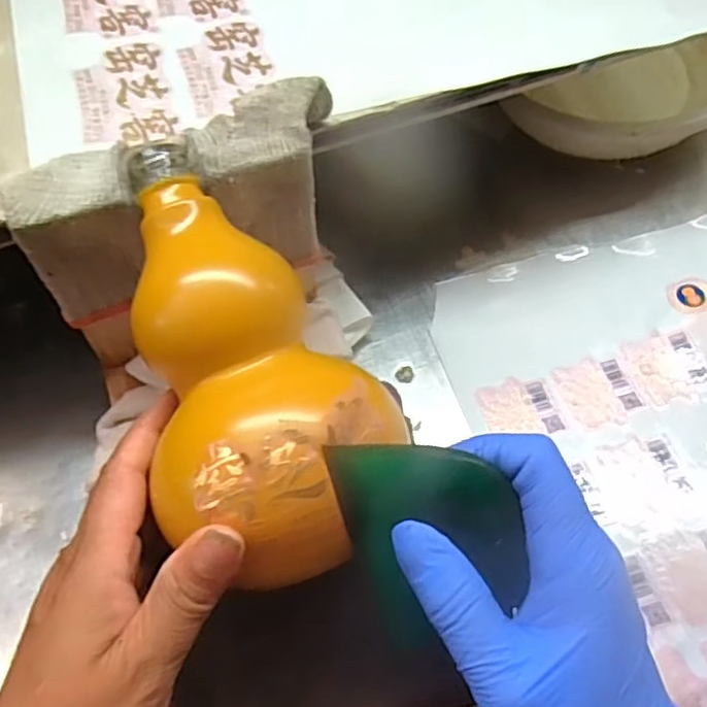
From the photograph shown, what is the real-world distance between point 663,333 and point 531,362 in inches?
3.26

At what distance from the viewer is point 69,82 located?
333 millimetres

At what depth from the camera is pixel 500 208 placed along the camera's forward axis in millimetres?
465

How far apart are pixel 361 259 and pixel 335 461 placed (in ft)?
0.80

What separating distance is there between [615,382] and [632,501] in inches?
2.86

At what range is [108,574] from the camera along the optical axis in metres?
0.23

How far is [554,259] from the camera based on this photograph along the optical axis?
0.45 metres

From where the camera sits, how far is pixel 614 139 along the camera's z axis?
1.367ft

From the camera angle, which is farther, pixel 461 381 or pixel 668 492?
pixel 461 381

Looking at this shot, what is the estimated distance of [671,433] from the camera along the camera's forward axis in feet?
1.26

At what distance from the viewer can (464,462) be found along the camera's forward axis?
0.747 feet

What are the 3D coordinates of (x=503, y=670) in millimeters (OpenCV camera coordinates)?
(47, 99, 212)

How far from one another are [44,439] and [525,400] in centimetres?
27.6

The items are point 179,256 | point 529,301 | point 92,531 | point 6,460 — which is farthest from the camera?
point 529,301

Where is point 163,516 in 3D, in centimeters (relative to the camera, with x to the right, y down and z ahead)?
(-7.0, 6.0, 25.1)

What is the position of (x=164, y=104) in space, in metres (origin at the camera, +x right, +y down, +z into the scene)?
(-0.091, -0.120, 0.327)

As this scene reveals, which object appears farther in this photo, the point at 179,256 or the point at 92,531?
the point at 179,256

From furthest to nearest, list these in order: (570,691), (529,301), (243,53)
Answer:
(529,301), (243,53), (570,691)

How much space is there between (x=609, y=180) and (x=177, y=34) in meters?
0.30

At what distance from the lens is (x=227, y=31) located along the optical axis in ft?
1.15

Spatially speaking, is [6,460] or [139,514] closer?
[139,514]

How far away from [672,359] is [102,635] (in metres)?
0.34

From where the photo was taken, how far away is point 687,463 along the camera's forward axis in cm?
37.4
